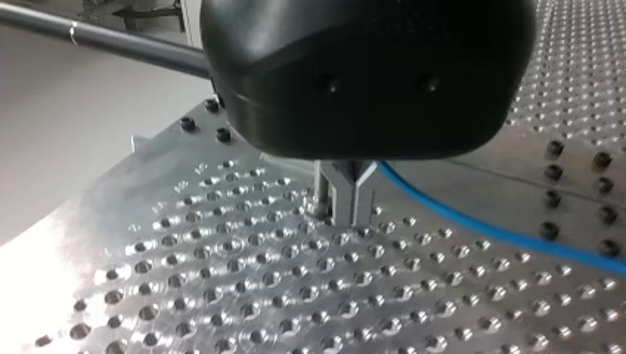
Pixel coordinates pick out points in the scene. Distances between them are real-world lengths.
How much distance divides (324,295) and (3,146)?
164.0cm

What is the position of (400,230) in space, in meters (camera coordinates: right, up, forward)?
(0.046, -0.022, 0.250)

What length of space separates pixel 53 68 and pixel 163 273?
200.7cm

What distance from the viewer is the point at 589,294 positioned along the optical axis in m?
0.219

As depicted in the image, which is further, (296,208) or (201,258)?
(296,208)

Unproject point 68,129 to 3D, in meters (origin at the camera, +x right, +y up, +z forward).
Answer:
(-0.864, 0.215, 1.561)

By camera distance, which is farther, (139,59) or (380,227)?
(139,59)

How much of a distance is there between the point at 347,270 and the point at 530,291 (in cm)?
8.9

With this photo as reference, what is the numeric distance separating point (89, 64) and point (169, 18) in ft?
1.522

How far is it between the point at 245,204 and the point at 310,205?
0.126 ft

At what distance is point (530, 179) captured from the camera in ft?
0.950

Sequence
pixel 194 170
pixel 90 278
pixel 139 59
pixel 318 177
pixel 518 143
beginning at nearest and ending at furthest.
pixel 90 278 → pixel 318 177 → pixel 194 170 → pixel 518 143 → pixel 139 59

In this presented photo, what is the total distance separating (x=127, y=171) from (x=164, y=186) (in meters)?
0.030

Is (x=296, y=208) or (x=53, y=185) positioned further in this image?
(x=53, y=185)

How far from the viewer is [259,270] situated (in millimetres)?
223

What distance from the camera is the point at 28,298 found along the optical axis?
0.206m

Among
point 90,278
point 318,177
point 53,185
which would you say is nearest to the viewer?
point 90,278

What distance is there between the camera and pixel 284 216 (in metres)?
0.255

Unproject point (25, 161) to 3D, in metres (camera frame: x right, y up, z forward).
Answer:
(-0.925, 0.093, 1.424)

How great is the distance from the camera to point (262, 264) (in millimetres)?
226

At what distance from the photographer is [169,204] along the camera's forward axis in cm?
26.0

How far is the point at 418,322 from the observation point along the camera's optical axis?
0.670ft

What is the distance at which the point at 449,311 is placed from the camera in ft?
0.685
